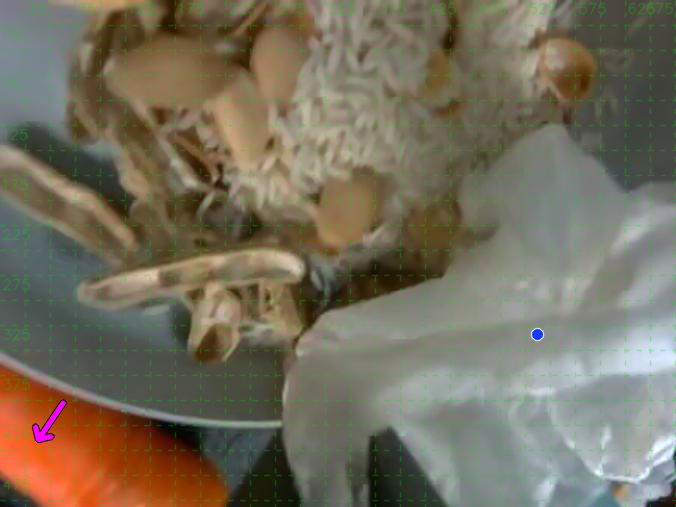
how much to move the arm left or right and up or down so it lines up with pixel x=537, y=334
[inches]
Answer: right: 1.6in; up: 0.8in
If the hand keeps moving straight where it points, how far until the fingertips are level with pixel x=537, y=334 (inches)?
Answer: approx. 0.4in
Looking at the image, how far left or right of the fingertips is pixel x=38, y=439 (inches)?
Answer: left: 2.9in
